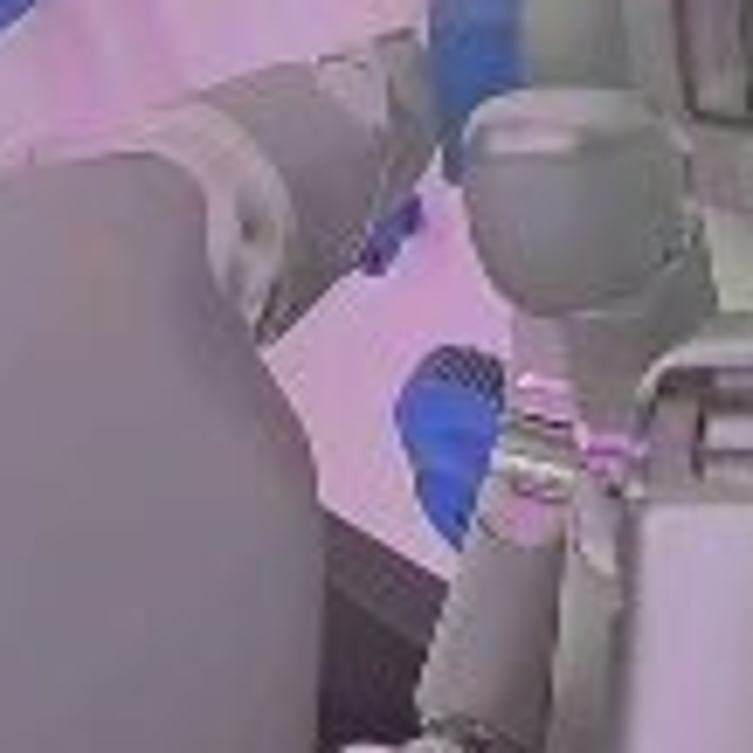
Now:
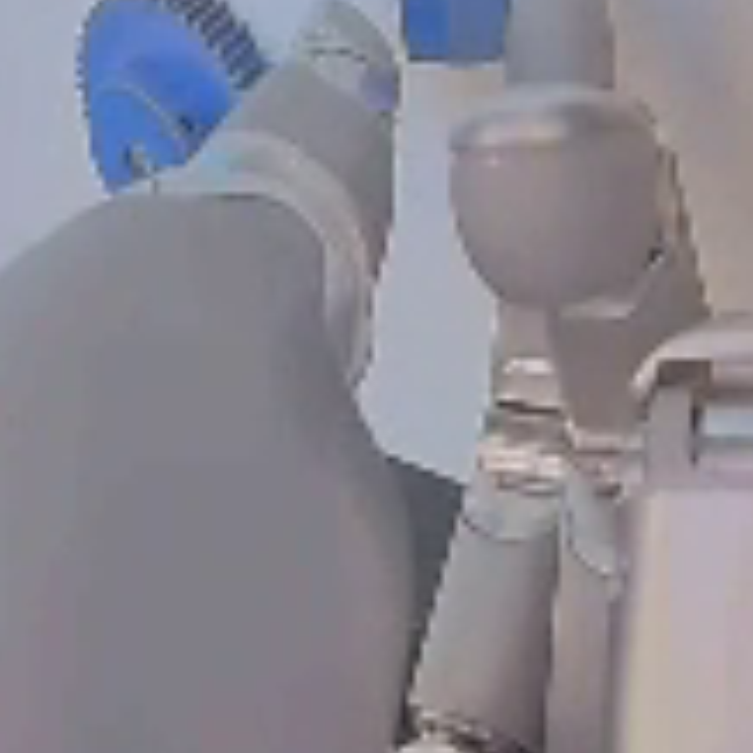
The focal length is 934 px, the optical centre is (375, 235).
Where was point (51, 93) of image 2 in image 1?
[362, 387]
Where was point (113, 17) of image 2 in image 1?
[449, 397]
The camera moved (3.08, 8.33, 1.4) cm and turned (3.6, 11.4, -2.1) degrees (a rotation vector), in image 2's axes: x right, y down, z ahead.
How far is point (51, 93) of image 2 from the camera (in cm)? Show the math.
Match in image 1: (362, 387)
Lens distortion: too large to triangulate
Depth by eye ≈ 25.0 cm
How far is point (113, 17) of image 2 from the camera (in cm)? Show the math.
Match in image 1: (449, 397)
Lens distortion: too large to triangulate
Depth by eye ≈ 20.2 cm
